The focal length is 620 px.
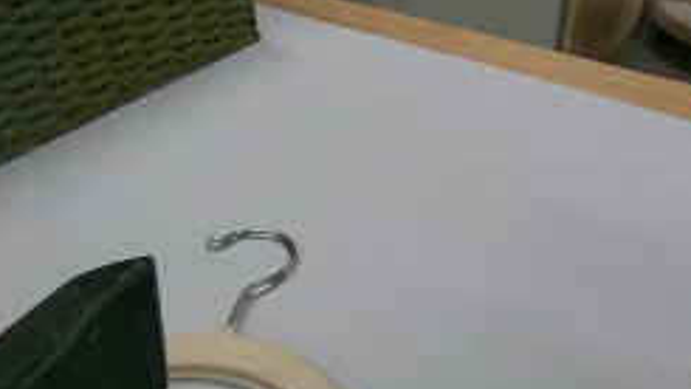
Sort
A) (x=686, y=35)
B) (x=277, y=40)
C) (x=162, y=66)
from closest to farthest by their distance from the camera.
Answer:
(x=162, y=66) → (x=277, y=40) → (x=686, y=35)

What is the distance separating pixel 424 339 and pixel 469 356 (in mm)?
22

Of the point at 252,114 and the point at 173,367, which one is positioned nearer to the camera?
the point at 173,367

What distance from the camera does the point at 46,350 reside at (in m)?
0.067

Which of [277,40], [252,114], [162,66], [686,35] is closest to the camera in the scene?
[252,114]

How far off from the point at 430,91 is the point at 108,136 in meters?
0.235

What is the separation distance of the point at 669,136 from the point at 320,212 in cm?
23.4

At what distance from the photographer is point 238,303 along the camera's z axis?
30.4 centimetres

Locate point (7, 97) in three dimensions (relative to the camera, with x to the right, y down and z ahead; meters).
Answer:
(-0.219, -0.062, 0.416)

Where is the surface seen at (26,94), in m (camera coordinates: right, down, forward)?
(-0.211, -0.066, 0.426)

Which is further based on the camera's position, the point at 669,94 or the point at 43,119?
the point at 669,94

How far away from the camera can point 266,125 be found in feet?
1.460

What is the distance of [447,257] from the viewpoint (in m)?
0.319

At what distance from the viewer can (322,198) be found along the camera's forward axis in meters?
0.371

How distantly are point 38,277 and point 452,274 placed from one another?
0.220 meters

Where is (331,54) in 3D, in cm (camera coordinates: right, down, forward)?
(-1.1, -11.8, 53.3)

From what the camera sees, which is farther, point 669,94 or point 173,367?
point 669,94

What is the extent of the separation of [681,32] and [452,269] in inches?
68.29

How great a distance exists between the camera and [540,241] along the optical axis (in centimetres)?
32.3

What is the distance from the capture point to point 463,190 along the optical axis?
364 millimetres

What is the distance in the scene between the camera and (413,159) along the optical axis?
1.299ft

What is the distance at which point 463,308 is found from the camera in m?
0.289

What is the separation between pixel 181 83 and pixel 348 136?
16.6 centimetres
